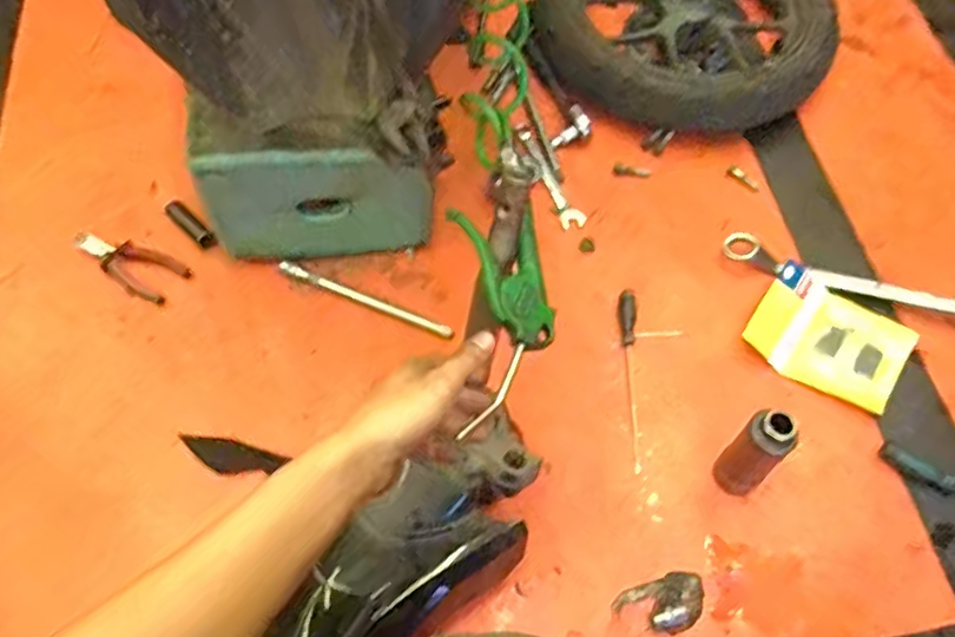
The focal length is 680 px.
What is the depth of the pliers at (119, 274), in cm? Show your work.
Edges: (82, 233), (190, 278)
Real span across the view ≈ 15.2 cm
Span in pixels = √((190 - 82)² + (278 - 233)²) = 117 px
Depth = focal length · real span / span in pixels = 680 · 15.2 / 117 = 88.3 cm
